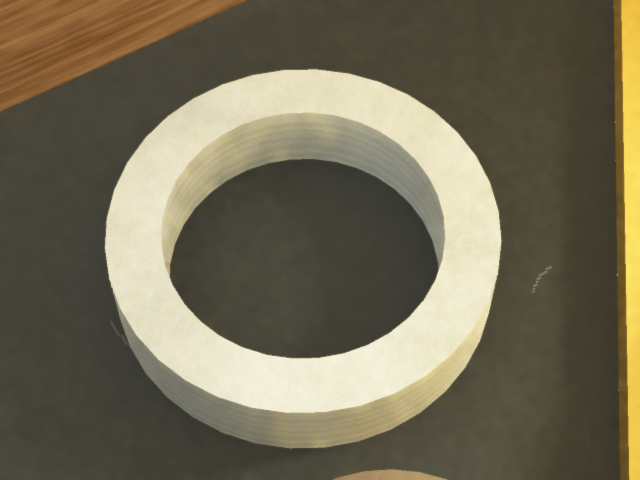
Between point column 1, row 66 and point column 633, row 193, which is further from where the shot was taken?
Probably point column 1, row 66.
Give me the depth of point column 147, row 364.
Somewhere near 384 mm.
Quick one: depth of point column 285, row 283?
Looks like 407 mm.
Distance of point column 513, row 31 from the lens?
Its depth is about 450 mm.
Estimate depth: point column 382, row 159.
Around 414 mm.
